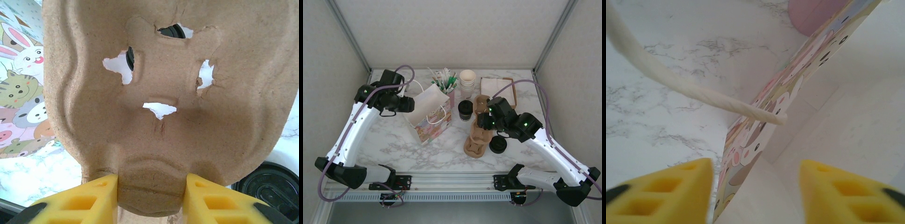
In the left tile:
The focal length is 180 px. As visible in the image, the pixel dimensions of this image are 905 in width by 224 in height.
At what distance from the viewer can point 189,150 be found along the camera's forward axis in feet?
0.309

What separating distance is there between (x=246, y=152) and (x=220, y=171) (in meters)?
0.015

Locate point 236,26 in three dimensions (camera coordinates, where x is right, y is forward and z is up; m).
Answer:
(0.037, 0.077, 0.037)

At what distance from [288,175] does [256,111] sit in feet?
0.744

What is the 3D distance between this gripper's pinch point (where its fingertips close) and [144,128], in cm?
2.8

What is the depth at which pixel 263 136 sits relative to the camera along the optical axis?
8.4cm

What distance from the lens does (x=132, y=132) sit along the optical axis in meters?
0.099

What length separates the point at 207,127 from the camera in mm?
102

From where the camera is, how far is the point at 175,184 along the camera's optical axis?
8.5cm

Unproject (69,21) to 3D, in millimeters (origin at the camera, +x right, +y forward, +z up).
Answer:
(-31, 70, 35)

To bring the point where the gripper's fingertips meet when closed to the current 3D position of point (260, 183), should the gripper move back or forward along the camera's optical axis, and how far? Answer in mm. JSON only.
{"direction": "forward", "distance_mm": 158}

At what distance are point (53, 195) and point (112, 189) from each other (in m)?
0.022

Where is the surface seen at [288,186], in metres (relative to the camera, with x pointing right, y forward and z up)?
(0.183, 0.240, -0.096)

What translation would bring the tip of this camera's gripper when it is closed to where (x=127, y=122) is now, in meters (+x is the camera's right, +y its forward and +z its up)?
(-0.013, 0.011, 0.030)

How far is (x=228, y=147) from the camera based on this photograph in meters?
0.092

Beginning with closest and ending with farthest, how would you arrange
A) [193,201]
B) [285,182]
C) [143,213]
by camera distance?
[193,201], [143,213], [285,182]

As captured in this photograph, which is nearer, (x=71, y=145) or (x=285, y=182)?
(x=71, y=145)

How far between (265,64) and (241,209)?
0.186 ft

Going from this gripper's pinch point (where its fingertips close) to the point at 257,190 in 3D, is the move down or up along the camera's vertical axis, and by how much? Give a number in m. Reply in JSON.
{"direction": "down", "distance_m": 0.070}

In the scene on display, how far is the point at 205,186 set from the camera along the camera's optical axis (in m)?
0.077

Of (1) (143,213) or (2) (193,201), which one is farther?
(1) (143,213)

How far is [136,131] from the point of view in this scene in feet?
0.329

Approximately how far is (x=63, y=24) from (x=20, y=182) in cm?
48.9

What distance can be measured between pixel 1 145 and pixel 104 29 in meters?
0.246

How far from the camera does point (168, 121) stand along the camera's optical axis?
0.108 metres

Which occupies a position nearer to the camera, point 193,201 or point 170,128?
point 193,201

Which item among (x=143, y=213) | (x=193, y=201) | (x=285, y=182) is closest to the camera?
(x=193, y=201)
